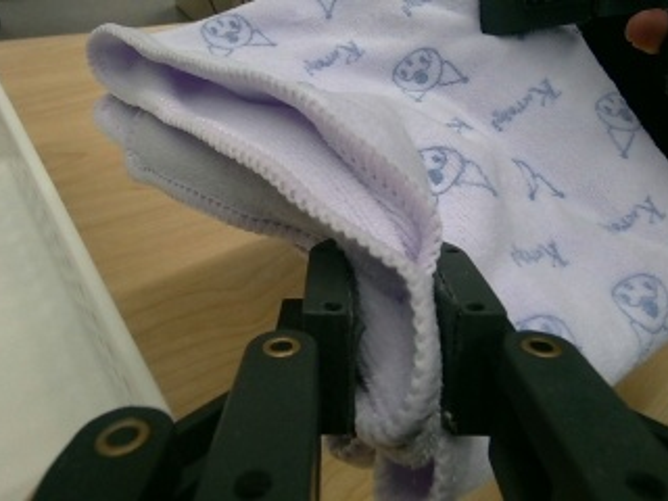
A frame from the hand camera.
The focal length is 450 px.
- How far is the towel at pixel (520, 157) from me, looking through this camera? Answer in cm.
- Depth: 16.6 cm.
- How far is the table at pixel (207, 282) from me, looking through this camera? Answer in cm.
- Depth: 26.4 cm.
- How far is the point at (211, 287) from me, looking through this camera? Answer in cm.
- Depth: 26.3 cm.
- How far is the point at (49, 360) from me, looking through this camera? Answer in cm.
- Depth: 21.7 cm.
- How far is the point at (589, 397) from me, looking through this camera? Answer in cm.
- Depth: 6.1 cm.
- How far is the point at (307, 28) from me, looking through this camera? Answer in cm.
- Depth: 18.3 cm.
